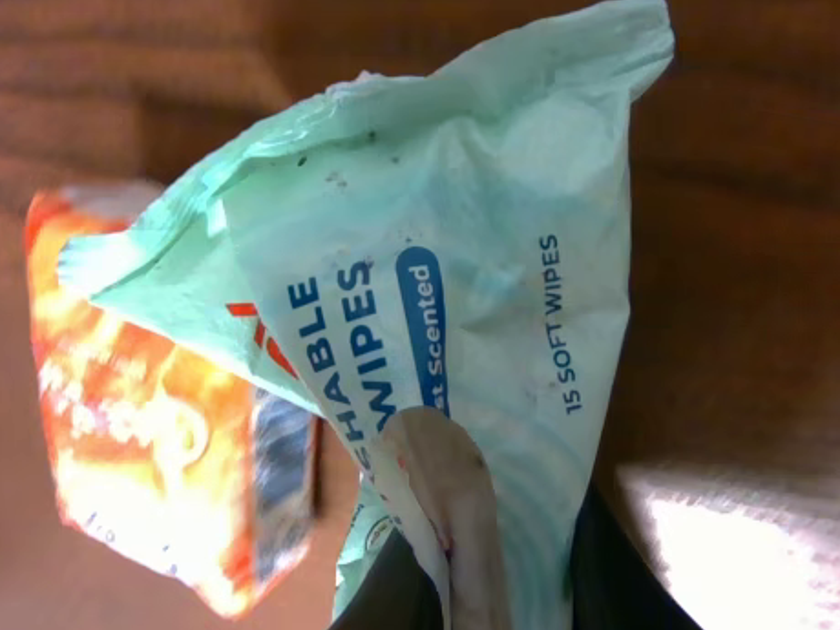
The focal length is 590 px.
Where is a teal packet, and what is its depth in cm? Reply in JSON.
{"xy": [406, 220], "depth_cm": 7.2}
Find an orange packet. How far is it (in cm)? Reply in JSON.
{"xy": [181, 450], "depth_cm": 9.9}
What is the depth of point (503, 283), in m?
0.074
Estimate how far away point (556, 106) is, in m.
0.073
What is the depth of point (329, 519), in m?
0.133
